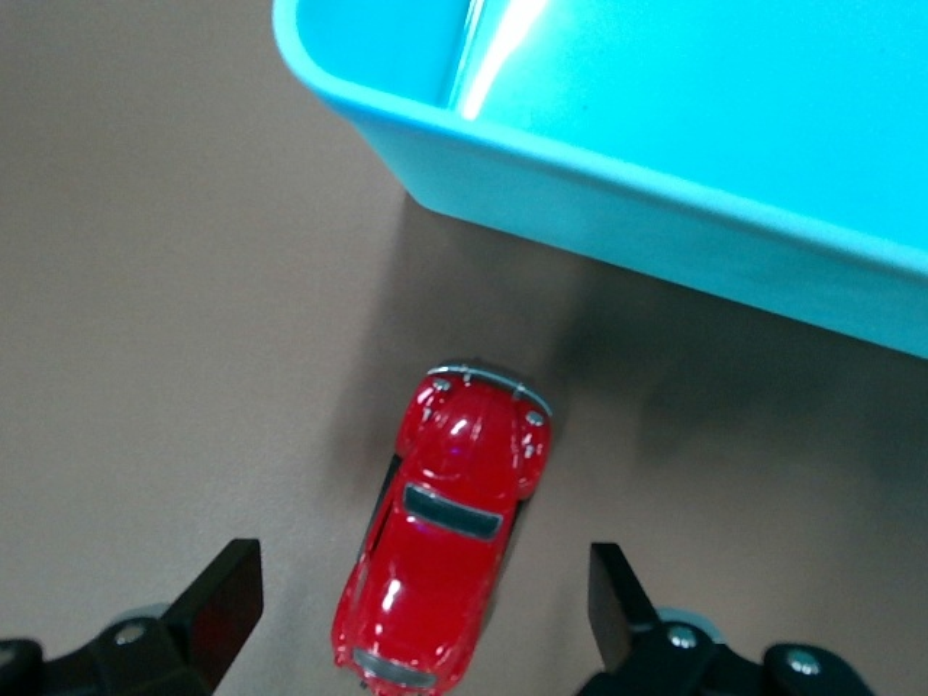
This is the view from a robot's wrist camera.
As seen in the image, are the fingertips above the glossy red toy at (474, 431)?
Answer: no
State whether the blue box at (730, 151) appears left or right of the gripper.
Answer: right
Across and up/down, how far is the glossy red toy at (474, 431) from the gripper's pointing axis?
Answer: right by 1.3 centimetres / up by 3.2 centimetres
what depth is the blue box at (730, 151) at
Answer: about 19.8 centimetres
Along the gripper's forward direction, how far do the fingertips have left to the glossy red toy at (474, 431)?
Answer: about 1.8 centimetres
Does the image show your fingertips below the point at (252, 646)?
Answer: no
